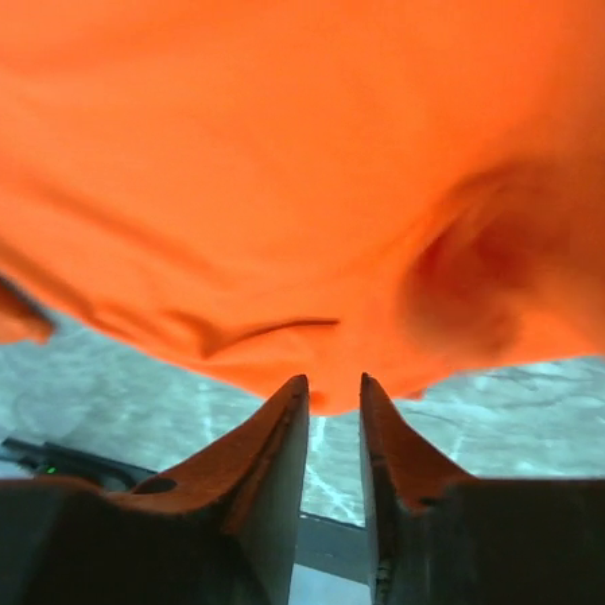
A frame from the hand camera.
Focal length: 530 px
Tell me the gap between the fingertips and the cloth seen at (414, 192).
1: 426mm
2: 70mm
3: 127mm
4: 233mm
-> 2: 70mm
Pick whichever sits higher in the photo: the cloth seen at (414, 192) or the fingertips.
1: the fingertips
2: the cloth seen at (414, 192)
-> 2: the cloth seen at (414, 192)
